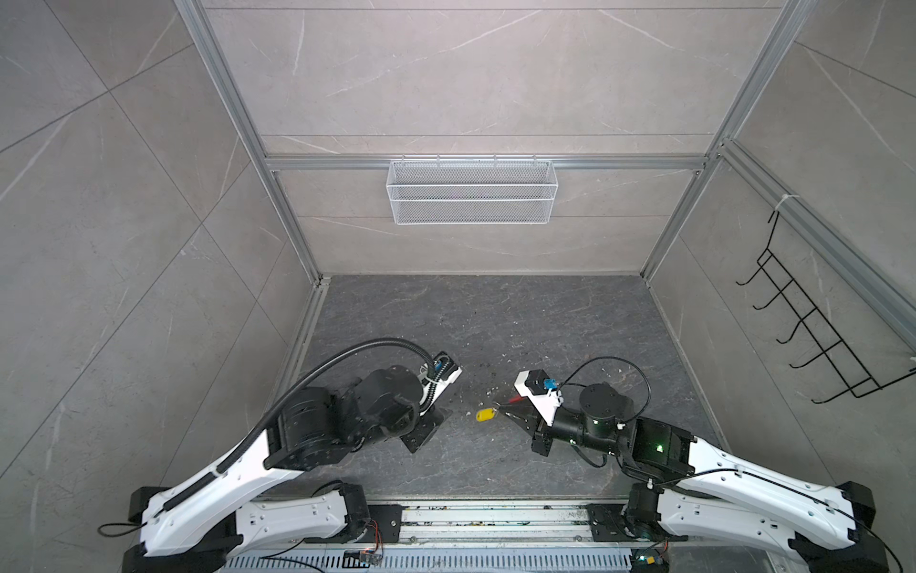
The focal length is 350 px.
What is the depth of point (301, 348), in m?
1.07
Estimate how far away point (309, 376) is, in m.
0.39
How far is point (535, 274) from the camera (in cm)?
123.5
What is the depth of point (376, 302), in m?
1.15
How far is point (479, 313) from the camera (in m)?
1.12
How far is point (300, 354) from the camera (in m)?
1.05
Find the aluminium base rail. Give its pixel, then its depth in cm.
(426, 524), 76.4 cm
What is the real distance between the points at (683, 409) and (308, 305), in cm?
119.3
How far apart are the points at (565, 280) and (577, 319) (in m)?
0.17
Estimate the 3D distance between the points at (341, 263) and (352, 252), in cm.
6.6
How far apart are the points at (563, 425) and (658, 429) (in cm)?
13.6
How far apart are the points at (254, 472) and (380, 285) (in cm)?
86.9
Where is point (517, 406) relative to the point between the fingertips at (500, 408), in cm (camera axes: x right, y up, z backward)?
2.8, 1.4, 3.3
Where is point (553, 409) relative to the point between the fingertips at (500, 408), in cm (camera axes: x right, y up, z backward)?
8.2, 1.7, 6.5
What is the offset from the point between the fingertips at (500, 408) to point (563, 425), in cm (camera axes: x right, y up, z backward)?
9.4, -0.2, 8.3
